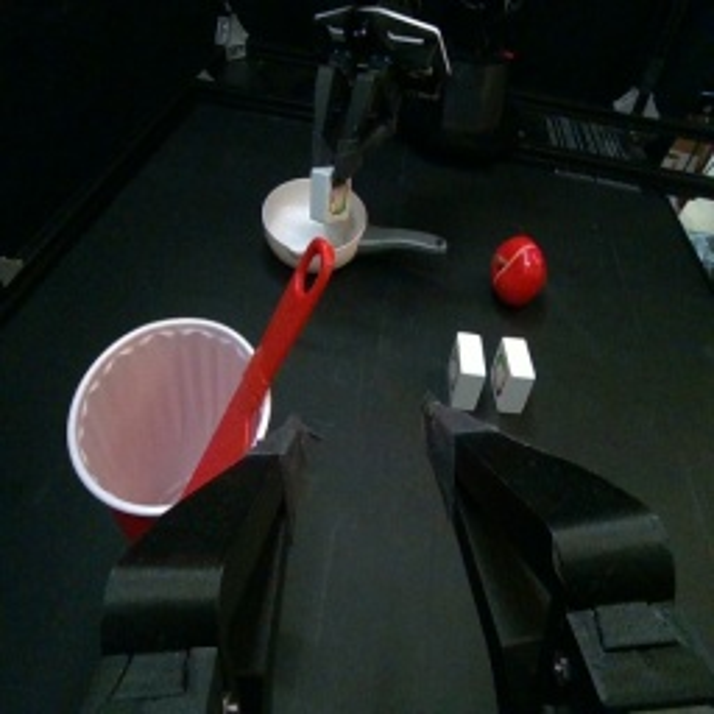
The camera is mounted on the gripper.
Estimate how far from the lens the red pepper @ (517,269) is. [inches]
Around 18.0in.
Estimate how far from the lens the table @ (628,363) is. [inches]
Around 17.7in.
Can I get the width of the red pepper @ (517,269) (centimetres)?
Around 5.3cm.
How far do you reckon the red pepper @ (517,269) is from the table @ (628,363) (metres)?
Around 0.137m.
